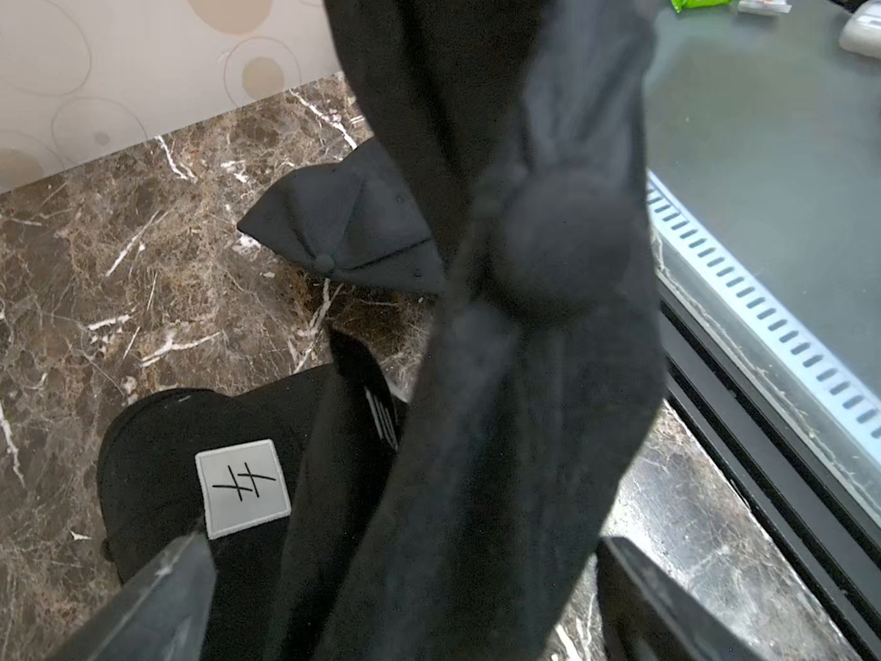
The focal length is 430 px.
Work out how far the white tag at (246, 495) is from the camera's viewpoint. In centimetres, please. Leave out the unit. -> 25.8
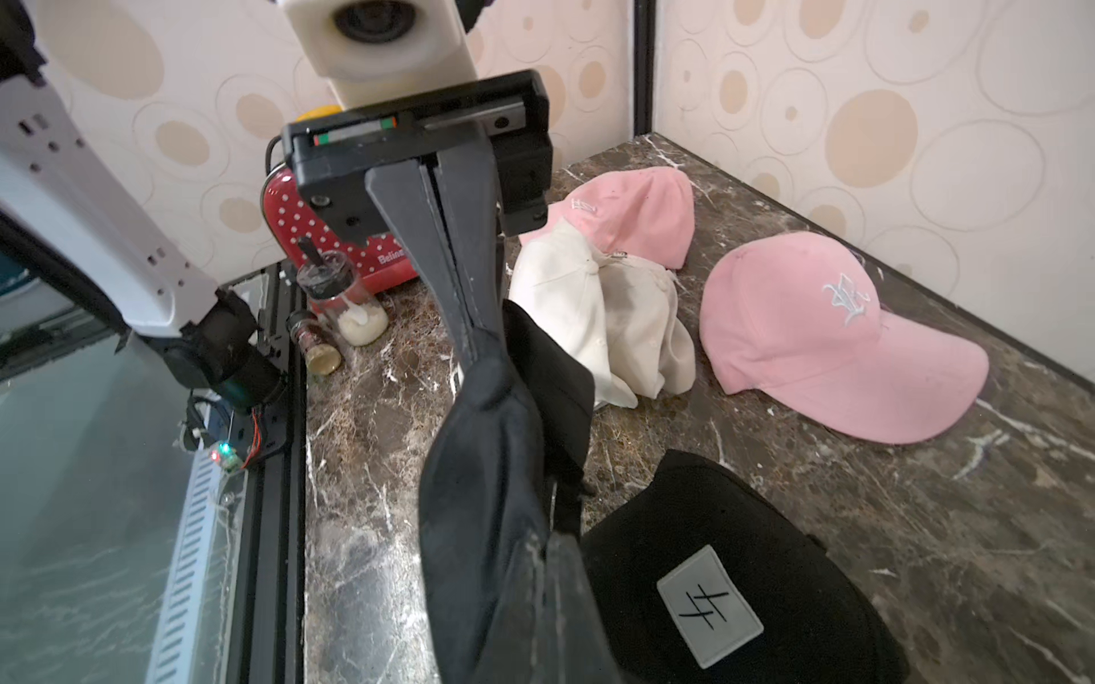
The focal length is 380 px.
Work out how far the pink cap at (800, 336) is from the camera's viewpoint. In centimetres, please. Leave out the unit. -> 35.4
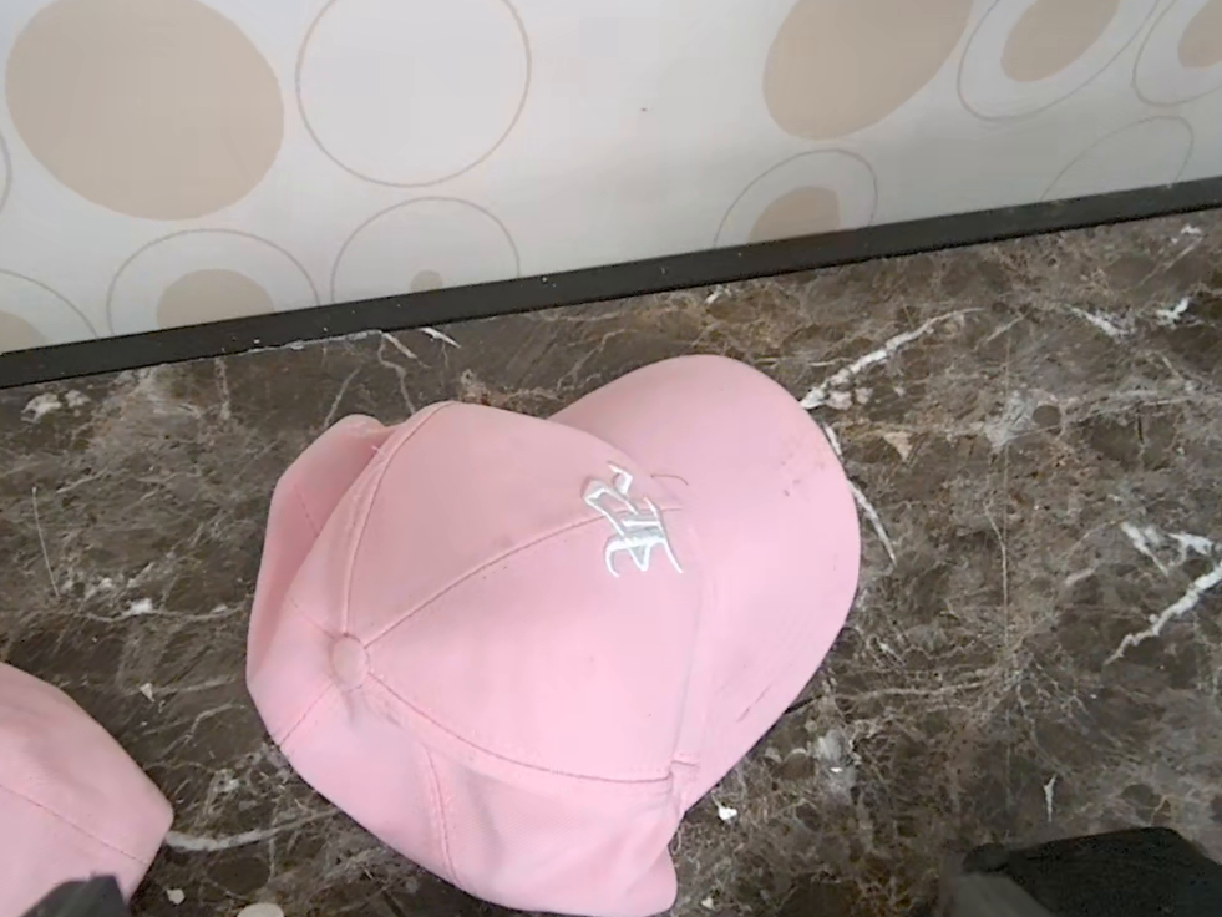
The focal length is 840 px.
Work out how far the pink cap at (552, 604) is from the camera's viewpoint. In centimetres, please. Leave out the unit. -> 27.1
